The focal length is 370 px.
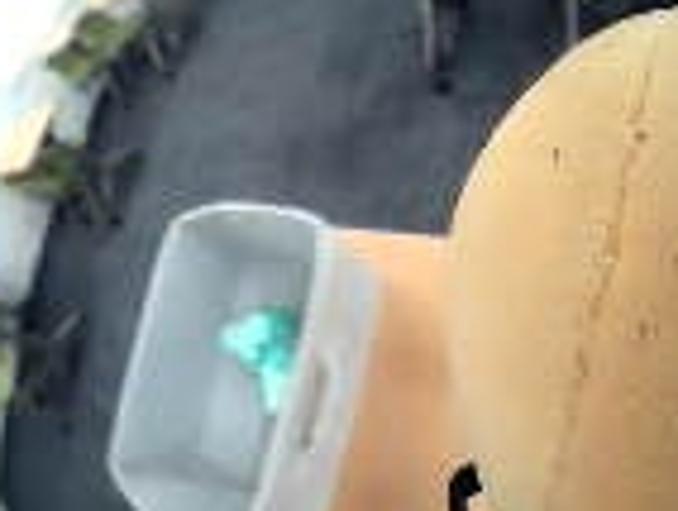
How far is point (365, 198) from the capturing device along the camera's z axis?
4.711 ft

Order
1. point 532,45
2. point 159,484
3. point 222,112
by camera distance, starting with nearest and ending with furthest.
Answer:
point 159,484, point 532,45, point 222,112

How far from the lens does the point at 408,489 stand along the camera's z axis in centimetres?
39.5

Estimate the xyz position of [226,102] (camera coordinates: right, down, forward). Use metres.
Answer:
(-0.603, -0.880, 1.936)

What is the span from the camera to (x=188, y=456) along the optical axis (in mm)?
471

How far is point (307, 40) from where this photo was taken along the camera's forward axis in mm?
1863

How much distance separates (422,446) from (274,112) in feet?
5.56

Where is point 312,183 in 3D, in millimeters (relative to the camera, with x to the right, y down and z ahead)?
(-102, -300, 1542)

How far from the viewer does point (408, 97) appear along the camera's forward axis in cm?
150.7

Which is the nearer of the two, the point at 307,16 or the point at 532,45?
the point at 532,45

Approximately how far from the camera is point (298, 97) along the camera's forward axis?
5.699 feet

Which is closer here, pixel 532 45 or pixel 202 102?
pixel 532 45

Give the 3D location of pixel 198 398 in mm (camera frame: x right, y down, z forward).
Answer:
(-193, 212, 489)

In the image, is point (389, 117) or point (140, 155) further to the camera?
point (140, 155)

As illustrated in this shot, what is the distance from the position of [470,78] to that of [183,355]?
1.48 metres

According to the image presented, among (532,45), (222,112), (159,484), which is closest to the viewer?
(159,484)

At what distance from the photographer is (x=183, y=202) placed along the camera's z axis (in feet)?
5.88

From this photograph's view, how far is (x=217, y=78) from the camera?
6.710 feet

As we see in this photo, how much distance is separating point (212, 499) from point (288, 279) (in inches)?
12.10

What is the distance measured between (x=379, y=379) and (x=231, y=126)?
173.8 cm

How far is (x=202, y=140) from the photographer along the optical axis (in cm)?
189.9

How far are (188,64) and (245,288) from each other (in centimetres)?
235.4

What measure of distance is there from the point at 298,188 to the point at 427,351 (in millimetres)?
1223
